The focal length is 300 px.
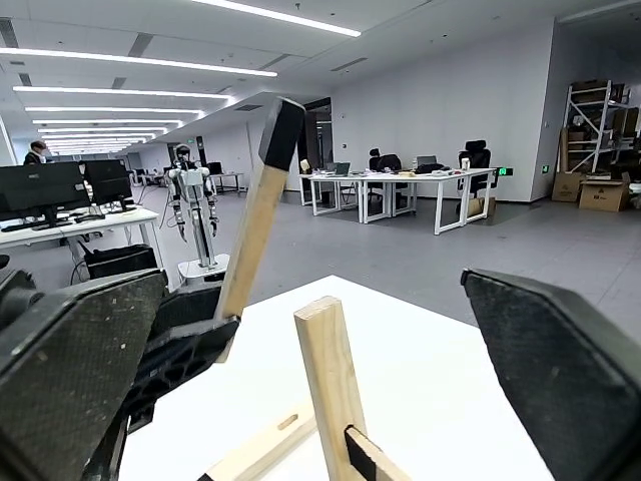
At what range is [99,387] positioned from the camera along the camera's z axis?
0.234 feet

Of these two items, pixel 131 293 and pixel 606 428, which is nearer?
pixel 606 428

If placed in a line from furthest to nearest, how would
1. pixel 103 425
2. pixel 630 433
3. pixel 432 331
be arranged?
pixel 432 331 → pixel 103 425 → pixel 630 433

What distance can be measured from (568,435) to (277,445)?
0.34m

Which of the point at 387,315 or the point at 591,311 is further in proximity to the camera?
the point at 387,315

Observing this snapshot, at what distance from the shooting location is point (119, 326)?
7.8 centimetres

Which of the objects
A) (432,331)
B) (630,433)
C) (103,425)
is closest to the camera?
(630,433)

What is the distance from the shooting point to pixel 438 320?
0.60 metres

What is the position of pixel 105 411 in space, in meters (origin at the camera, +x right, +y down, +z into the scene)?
(-0.051, 0.037, 0.074)

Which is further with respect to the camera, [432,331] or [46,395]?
[432,331]

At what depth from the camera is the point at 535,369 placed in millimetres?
71

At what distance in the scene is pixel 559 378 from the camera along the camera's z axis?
2.60 inches

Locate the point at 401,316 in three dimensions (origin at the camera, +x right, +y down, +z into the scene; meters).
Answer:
(0.177, 0.116, 0.633)

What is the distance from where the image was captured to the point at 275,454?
339 millimetres

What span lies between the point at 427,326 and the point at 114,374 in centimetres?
58.2

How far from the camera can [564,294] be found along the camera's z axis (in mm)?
68

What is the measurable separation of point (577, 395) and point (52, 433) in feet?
0.35

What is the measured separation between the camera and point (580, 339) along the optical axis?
0.06 metres

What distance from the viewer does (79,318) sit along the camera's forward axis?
0.214 ft

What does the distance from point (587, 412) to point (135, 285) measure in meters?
0.11

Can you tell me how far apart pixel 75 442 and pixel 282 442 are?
0.33 m

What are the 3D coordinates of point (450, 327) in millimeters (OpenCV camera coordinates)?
(252, 126, 574)
